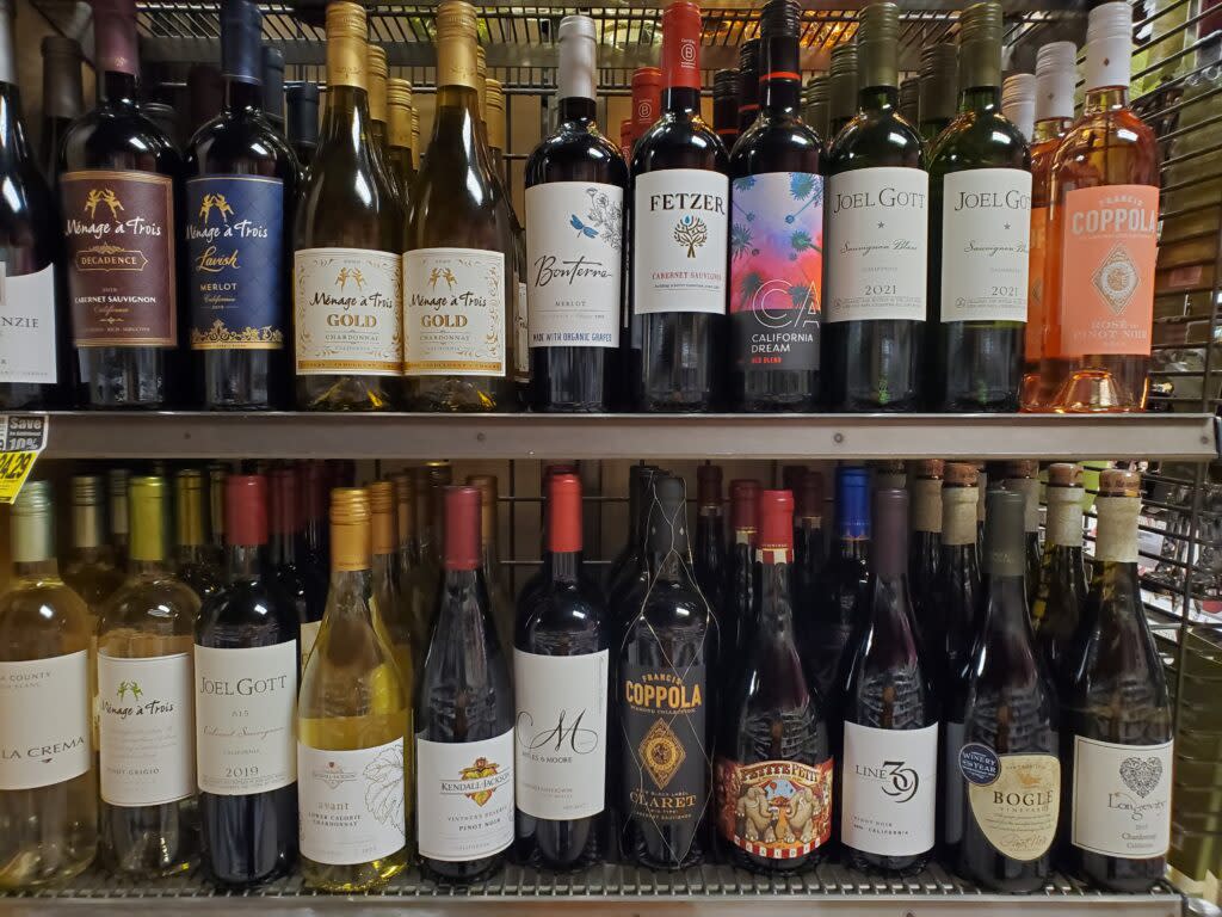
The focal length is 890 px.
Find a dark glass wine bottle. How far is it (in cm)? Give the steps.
Location: (1116, 715)
Edges: (1112, 469), (1119, 887)
Apparent span = √((1119 − 1112)² + (887 − 469)²) = 418 px
True span ≈ 31.3 cm
Distance from the camera = focal length × true span / apparent span = 890 × 31.3 / 418 = 66.6 cm
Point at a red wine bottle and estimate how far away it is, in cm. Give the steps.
Location: (561, 699)
Edges: (557, 867), (565, 474)
Apparent span = √((565 − 557)² + (867 − 474)²) = 393 px
True span ≈ 29.1 cm
Distance from the camera = focal length × true span / apparent span = 890 × 29.1 / 393 = 65.9 cm
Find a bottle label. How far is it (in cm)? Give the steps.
Location: (776, 270)
Edges: (773, 365), (778, 172)
Apparent span = √((778 − 773)² + (365 − 172)²) = 193 px
True span ≈ 13.6 cm
Distance from the camera = focal length × true span / apparent span = 890 × 13.6 / 193 = 62.7 cm
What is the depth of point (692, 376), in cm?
63.1
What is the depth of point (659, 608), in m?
0.68
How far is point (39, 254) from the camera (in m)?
0.63
